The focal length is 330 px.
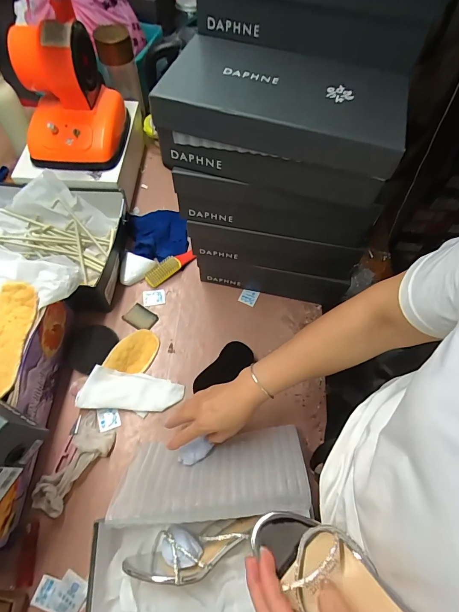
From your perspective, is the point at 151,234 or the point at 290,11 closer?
the point at 290,11

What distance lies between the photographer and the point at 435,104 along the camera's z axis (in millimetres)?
816

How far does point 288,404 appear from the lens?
23.84 inches

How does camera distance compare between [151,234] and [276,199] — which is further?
[151,234]

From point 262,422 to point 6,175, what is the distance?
0.852m

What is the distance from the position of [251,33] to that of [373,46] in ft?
0.519

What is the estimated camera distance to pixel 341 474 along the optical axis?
0.382 meters

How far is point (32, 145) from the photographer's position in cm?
67.0

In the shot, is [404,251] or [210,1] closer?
[210,1]

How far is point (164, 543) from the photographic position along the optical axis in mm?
454

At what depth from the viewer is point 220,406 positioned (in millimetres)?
465

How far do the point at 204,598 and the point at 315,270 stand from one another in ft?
1.706

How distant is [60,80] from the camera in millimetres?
623

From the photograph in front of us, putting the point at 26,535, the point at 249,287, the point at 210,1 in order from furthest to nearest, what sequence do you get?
1. the point at 249,287
2. the point at 26,535
3. the point at 210,1

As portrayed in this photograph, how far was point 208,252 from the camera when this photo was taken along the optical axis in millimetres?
620

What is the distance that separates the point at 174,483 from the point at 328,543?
22.6cm

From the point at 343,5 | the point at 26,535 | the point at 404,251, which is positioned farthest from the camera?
the point at 404,251

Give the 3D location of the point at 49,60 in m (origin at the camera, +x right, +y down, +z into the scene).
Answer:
(-0.323, -0.441, 0.596)

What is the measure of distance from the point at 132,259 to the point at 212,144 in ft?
1.144

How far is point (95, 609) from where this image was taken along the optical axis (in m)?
0.433

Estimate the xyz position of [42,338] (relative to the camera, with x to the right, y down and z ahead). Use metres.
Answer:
(-0.299, 0.052, 0.530)

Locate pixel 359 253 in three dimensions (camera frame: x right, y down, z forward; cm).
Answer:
(21.5, -8.7, 55.0)

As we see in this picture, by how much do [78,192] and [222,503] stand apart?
64.6cm
